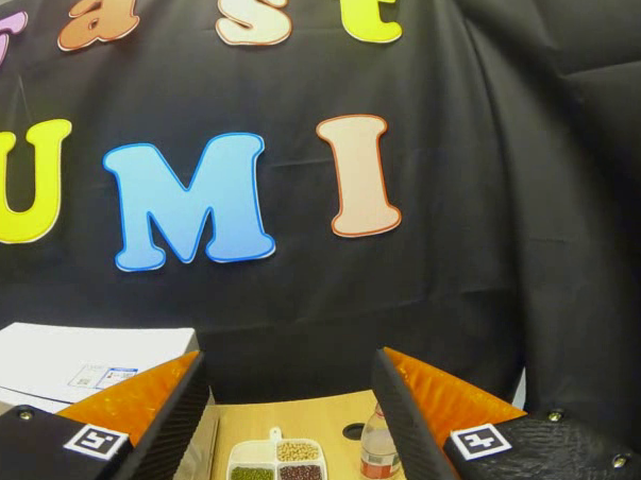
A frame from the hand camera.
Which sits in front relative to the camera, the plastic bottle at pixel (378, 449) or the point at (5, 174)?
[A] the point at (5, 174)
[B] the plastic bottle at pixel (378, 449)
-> B
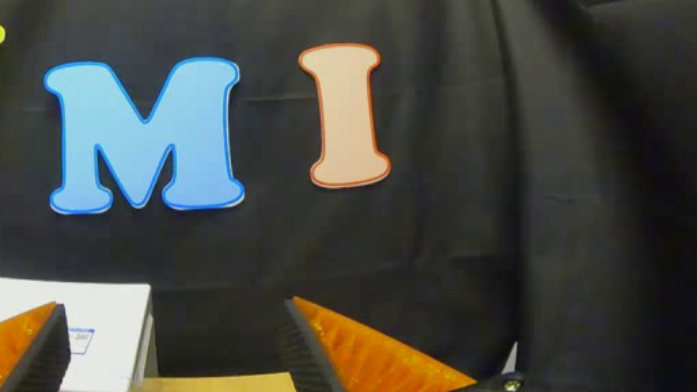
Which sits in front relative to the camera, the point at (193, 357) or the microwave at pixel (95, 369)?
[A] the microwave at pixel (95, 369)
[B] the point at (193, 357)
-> A
